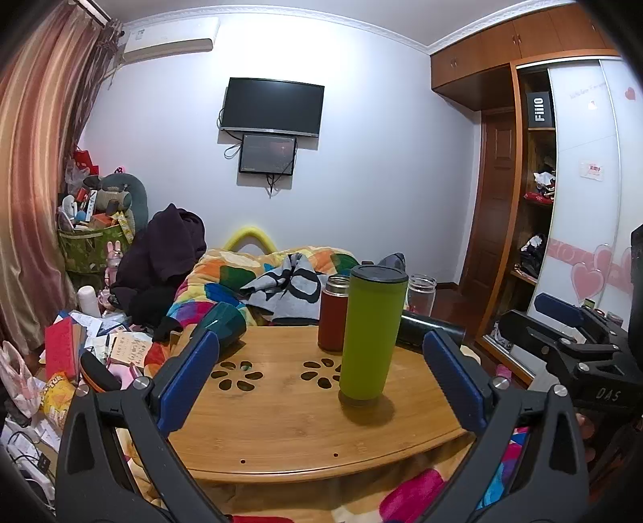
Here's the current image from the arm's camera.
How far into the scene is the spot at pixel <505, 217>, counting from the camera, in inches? I'd say 73.2 in.
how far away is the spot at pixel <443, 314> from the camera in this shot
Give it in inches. Roughly 79.7 in from the viewpoint.
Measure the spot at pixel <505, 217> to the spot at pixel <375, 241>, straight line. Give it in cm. Roughly 133.5 cm.
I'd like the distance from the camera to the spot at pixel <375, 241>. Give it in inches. Estimated at 85.5 in.
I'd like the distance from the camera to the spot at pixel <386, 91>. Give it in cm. 177.2 cm or so.
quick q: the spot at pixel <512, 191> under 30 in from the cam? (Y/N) N
